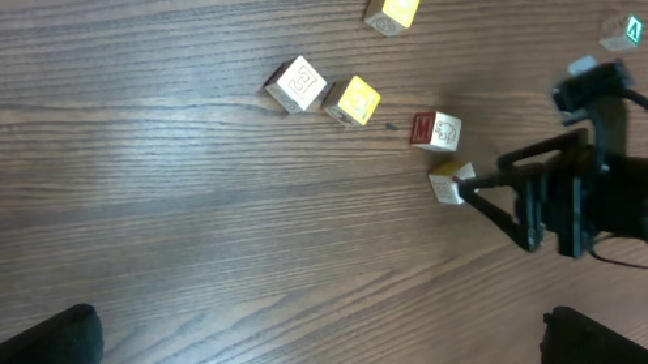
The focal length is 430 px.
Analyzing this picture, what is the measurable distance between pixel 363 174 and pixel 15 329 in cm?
28.2

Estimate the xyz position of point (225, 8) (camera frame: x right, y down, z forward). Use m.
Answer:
(-0.075, -0.131, 0.317)

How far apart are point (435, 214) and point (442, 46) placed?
6.45 inches

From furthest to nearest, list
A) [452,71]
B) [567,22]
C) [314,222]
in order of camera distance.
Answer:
[567,22]
[452,71]
[314,222]

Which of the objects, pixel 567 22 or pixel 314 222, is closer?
pixel 314 222

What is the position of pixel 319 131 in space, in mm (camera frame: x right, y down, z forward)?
(-4, -43, 359)

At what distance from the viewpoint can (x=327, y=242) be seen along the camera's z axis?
369mm

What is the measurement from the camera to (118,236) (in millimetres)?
295

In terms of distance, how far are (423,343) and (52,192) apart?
1.160 ft

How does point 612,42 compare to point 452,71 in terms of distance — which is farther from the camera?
point 612,42

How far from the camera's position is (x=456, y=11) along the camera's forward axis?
0.415 metres

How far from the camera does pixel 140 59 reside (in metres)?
0.293

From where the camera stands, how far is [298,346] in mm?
364

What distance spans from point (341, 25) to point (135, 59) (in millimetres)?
169

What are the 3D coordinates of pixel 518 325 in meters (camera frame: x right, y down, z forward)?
(0.220, 0.163, 0.485)

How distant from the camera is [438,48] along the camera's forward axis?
1.340 feet

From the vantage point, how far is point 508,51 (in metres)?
0.450

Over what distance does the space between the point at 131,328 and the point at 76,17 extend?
21.8cm

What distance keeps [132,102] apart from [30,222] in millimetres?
103

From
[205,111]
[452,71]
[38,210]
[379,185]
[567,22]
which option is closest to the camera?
[38,210]

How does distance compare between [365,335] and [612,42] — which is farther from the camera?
[612,42]

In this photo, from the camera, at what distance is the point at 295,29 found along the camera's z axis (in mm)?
343

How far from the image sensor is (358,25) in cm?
36.8
